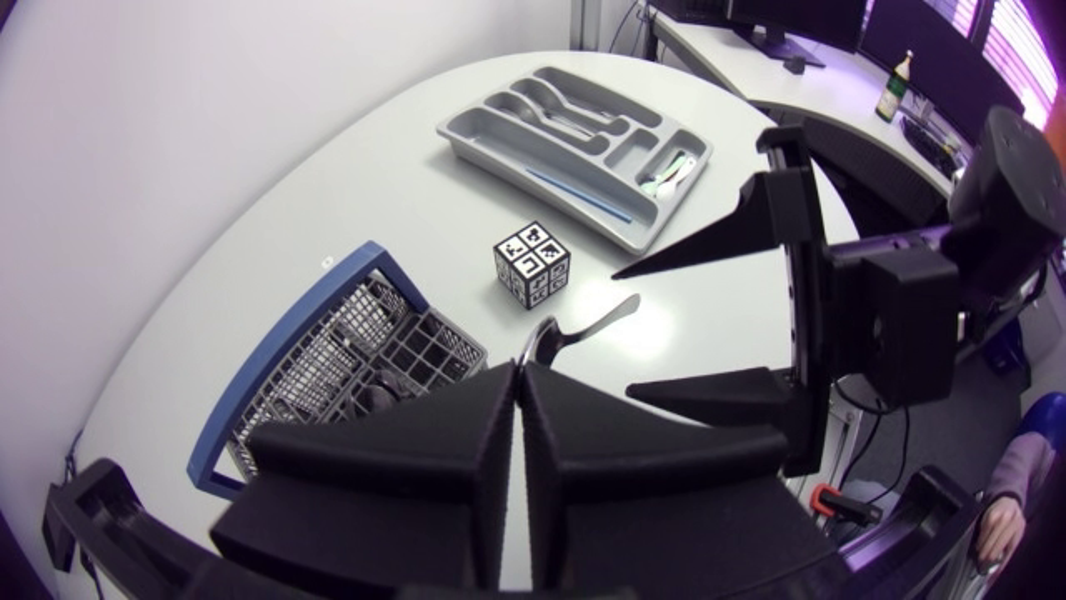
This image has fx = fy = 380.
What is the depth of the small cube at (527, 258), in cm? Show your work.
Actual span ≈ 8.0 cm
Edges: (508, 237), (556, 291)
Span in pixels = √((556 − 508)² + (291 − 237)²) = 72 px
Depth = focal length × actual span / span in pixels = 380 × 8.0 / 72 = 42.2 cm
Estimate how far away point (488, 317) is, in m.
0.427
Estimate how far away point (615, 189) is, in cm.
49.7
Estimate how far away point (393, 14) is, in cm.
61.6
